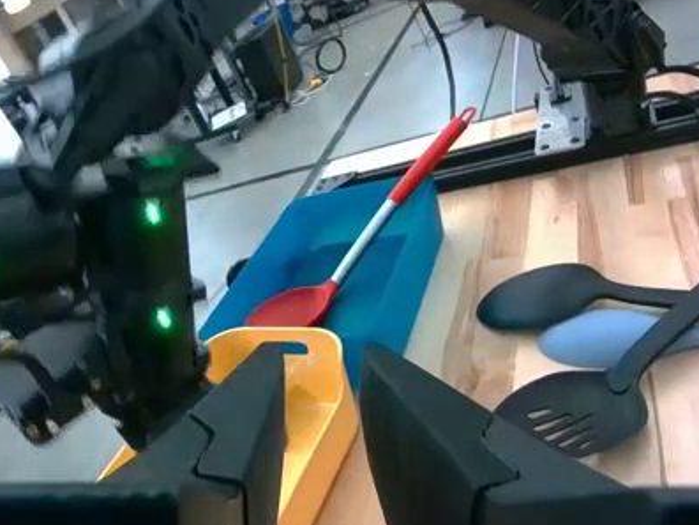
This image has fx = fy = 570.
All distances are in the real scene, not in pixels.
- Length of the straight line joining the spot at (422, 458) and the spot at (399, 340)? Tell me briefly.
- About 42.8 centimeters apart.
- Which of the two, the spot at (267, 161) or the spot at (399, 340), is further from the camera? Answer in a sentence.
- The spot at (267, 161) is further away.
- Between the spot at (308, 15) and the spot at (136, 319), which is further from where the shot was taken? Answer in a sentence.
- The spot at (308, 15) is further.
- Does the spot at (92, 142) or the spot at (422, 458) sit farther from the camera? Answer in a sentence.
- The spot at (92, 142) is deeper.
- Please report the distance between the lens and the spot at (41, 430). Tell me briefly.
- About 26.0 centimeters.
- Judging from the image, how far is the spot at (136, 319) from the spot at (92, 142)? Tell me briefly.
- Close to 9.1 centimeters.
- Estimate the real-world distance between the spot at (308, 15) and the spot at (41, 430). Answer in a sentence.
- My estimate is 549.5 centimeters.
